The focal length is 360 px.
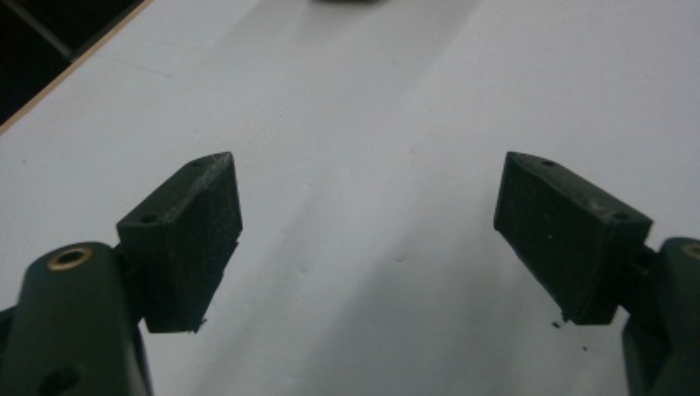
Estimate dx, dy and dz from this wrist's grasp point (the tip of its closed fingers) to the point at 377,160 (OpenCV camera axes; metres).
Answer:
(0.007, -0.011, 0.044)

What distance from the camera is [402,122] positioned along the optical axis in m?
0.158

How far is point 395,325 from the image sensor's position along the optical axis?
0.113 metres

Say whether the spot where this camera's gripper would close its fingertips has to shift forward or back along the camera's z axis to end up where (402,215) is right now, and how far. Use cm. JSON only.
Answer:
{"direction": "forward", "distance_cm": 2.6}

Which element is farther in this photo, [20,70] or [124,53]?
[20,70]

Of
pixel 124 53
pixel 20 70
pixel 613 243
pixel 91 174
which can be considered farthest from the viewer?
pixel 20 70

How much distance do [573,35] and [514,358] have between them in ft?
0.443

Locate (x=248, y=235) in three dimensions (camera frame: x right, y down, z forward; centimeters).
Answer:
(-4.4, 1.6, 15.4)

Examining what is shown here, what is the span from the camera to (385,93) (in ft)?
0.565

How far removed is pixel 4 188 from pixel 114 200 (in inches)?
5.06

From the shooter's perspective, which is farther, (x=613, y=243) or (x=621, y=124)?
(x=621, y=124)

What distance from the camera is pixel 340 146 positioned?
0.164 meters

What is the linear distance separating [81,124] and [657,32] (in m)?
0.351

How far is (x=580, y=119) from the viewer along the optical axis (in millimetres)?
129

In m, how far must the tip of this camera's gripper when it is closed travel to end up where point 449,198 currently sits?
0.039

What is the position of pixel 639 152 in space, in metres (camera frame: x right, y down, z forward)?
(0.094, -0.015, 0.115)

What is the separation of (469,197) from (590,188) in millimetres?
53

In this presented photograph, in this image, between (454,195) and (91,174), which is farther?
(91,174)

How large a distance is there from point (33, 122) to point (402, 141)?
1.098ft

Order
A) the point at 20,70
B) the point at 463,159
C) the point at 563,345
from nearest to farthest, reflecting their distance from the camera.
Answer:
the point at 563,345
the point at 463,159
the point at 20,70

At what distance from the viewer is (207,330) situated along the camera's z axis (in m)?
0.136

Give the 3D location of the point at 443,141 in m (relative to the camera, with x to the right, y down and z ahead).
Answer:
(0.038, -0.023, 0.145)

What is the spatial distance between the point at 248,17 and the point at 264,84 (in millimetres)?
96

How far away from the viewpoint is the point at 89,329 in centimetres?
5.5

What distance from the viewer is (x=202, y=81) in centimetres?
24.2

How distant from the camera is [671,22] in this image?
5.42 inches

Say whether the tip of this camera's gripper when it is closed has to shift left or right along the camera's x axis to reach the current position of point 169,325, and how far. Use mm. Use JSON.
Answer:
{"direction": "left", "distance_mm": 44}
